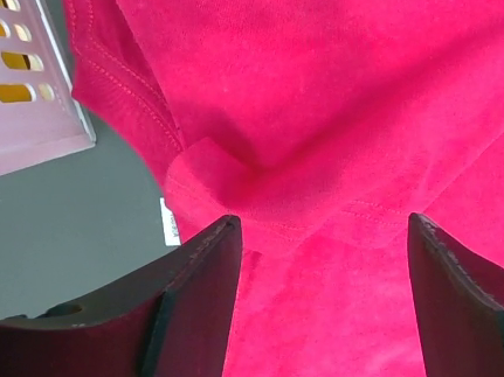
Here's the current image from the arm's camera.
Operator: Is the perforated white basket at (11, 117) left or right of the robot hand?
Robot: left
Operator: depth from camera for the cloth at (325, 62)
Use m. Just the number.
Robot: 0.211
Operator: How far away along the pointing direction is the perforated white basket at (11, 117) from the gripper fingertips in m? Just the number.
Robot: 0.029
